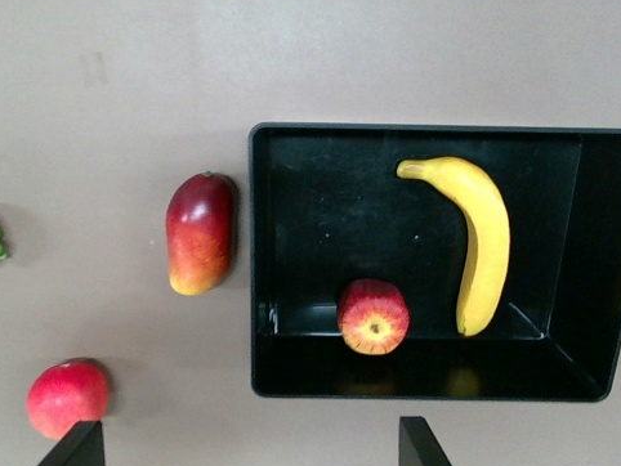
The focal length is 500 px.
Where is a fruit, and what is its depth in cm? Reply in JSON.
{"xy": [372, 309], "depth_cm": 46.0}
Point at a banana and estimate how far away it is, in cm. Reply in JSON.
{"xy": [458, 178], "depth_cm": 44.9}
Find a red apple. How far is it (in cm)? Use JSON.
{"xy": [71, 393], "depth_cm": 49.9}
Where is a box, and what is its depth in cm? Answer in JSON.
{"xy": [335, 216], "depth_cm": 49.8}
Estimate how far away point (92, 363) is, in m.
0.551
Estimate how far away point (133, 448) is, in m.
0.586
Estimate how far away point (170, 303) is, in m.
0.530
